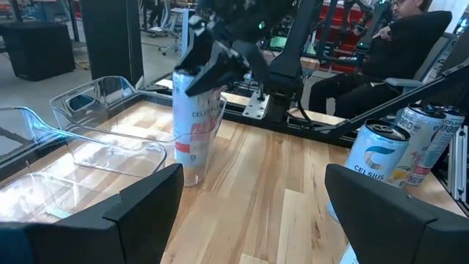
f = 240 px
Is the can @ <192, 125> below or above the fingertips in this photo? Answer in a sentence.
In the photo, the can @ <192, 125> is above the fingertips.
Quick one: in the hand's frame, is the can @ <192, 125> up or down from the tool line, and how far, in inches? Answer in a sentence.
It's 1.9in down.
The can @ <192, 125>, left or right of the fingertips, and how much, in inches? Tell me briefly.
Maybe 2.9in left.
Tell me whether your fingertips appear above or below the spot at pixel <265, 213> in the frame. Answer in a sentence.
In the frame, the fingertips are above the spot at pixel <265, 213>.
